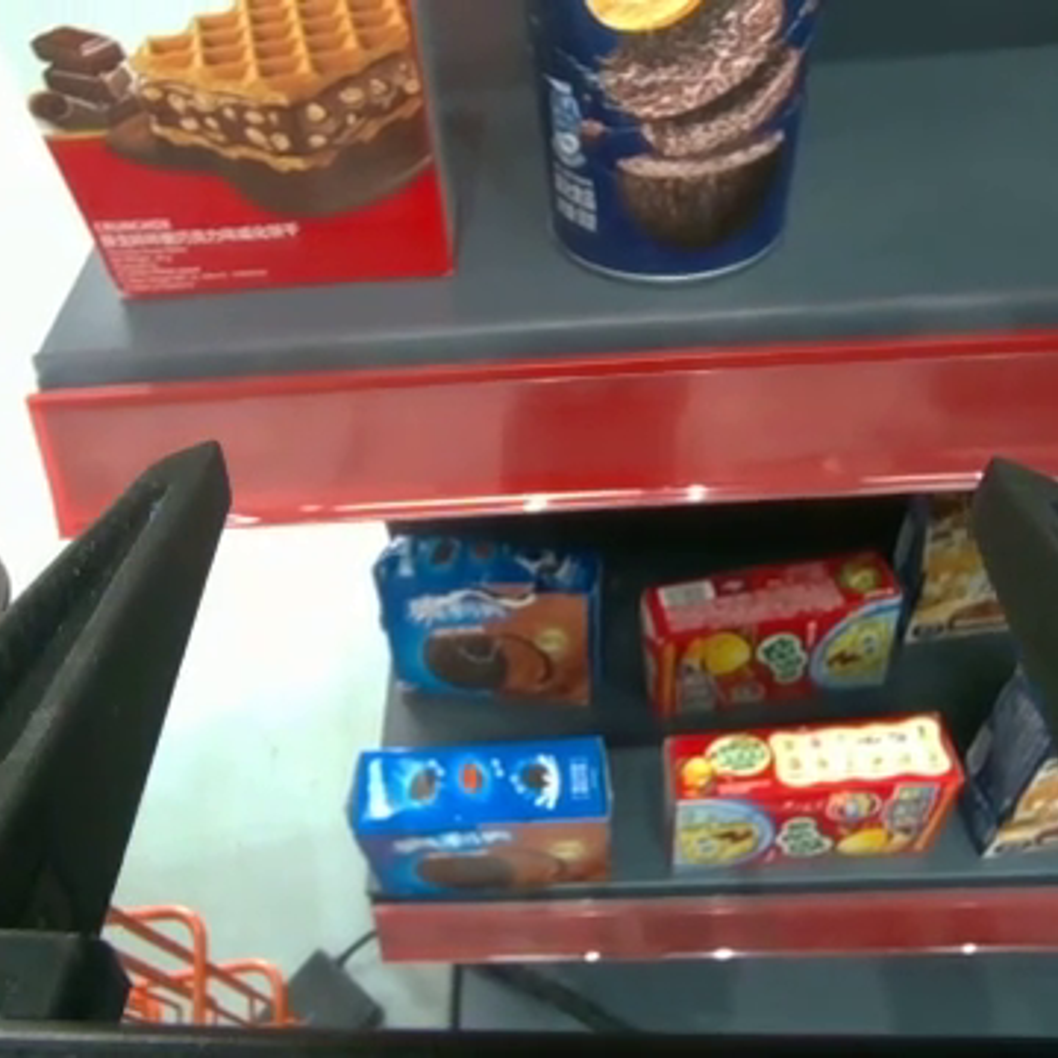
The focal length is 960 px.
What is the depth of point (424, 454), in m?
0.238
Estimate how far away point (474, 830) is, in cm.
46.0
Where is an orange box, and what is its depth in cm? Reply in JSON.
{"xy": [812, 792], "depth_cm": 45.8}
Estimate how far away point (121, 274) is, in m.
0.245
